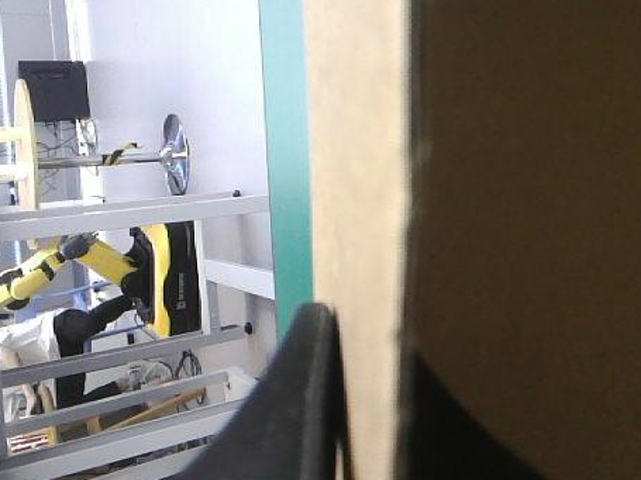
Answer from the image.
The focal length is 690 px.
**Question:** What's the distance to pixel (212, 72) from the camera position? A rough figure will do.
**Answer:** 247 centimeters

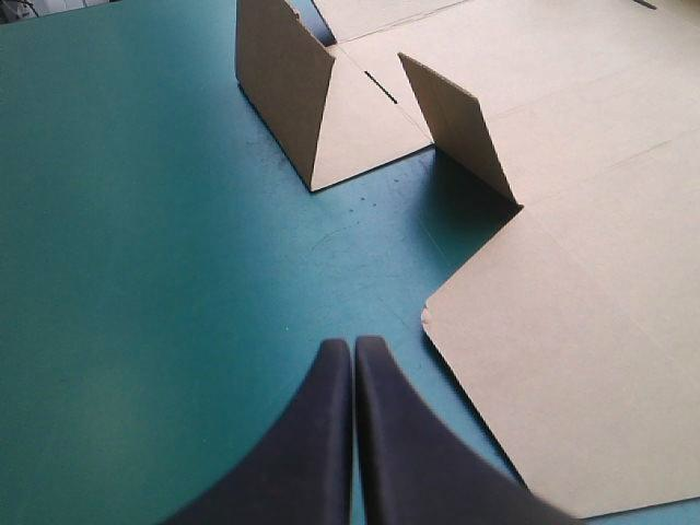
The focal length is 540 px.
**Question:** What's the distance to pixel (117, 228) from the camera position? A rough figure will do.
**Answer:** 38 centimeters

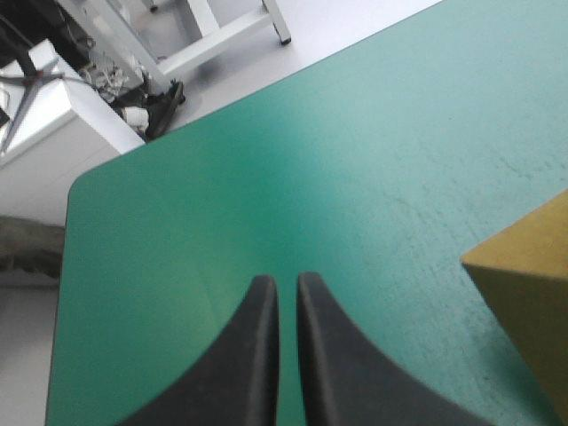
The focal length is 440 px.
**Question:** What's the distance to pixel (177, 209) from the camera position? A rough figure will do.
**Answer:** 54 centimeters

